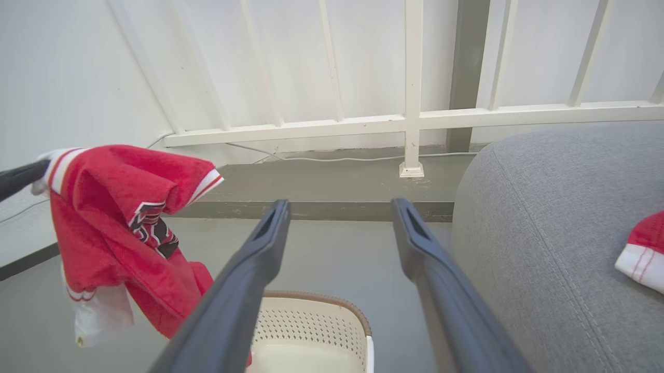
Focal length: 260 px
Distance of point (489, 116) from the lens? No need to be exact.
=> 639 mm.
Is it point (152, 75) or point (392, 278) that's farther from the camera?
=> Point (152, 75).
From this vantage point, how far off is point (553, 200)? No need to be exact.
=> 268 mm.
distance camera point (491, 79)
No need to be exact.
=> 758 mm.
Less than 500 mm between the lens and point (399, 167)?
=> Nope.
How far away from the viewer does point (96, 128) sit? No need to be exact.
=> 764 mm.
